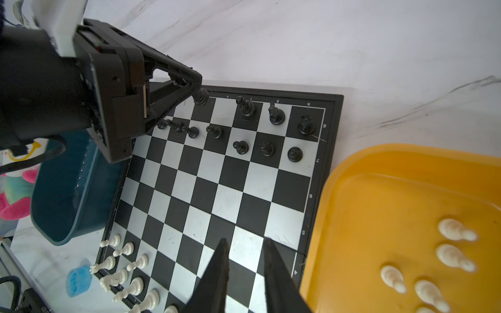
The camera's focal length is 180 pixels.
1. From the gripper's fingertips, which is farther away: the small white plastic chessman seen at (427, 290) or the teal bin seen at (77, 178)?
the teal bin
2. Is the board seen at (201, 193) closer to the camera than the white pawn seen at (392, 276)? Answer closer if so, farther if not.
farther
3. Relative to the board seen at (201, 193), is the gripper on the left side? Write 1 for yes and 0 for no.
0
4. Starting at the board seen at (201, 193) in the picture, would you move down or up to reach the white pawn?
down
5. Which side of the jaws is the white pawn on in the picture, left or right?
right
